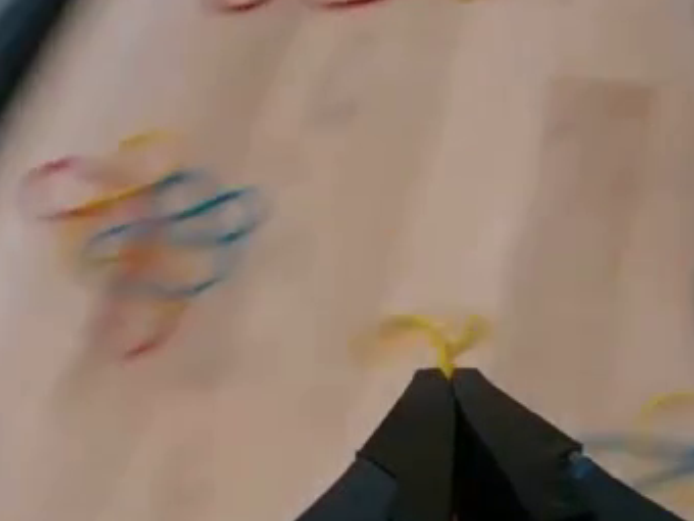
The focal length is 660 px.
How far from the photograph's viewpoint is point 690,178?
272mm

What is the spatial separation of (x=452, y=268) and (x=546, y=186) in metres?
0.056

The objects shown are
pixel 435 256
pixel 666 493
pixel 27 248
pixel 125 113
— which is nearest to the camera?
pixel 666 493

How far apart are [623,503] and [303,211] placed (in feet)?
0.852

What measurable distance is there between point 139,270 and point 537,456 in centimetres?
27.3

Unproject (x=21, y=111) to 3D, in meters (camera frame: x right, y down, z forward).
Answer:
(-0.185, -0.085, 0.392)

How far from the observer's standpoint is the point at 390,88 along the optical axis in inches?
13.19

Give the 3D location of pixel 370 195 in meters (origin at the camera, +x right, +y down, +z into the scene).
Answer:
(0.011, -0.030, 0.308)

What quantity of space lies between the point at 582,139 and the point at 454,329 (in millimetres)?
107

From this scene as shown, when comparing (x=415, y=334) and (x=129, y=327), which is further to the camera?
(x=129, y=327)

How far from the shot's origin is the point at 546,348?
0.831ft

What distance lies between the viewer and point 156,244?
323 millimetres

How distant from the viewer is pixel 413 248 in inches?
11.39

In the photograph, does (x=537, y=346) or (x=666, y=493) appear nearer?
(x=666, y=493)

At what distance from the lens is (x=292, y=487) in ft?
0.825

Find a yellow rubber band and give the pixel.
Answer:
(431, 332)

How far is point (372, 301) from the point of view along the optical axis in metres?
0.282

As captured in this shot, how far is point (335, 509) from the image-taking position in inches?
2.43
